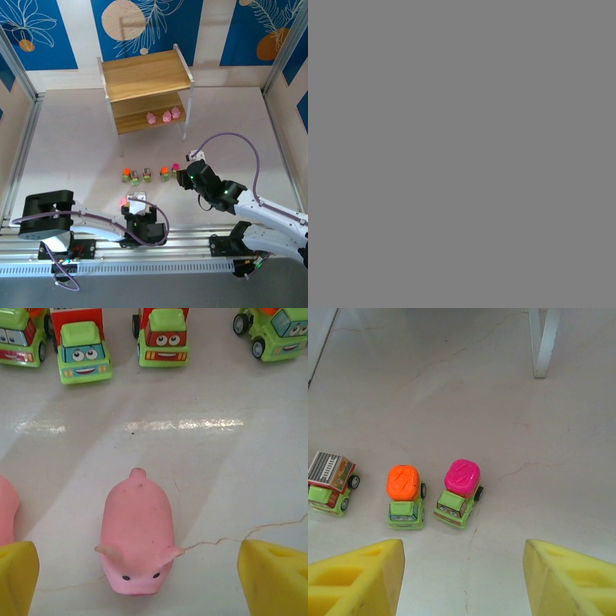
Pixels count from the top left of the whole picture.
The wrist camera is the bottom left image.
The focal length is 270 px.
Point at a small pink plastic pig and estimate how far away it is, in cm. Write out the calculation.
Position in the image: (136, 539)
Endpoints: (119, 483), (153, 593)
Apparent span = sqrt((153 - 119)^2 + (593 - 483)^2) = 115 px
True span ≈ 4.5 cm
Distance = focal length * true span / apparent span = 270 * 4.5 / 115 = 10.6 cm
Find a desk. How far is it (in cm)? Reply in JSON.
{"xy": [221, 461], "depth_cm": 14.2}
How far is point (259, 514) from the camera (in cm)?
13.1
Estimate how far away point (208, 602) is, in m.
0.114
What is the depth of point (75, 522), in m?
0.126
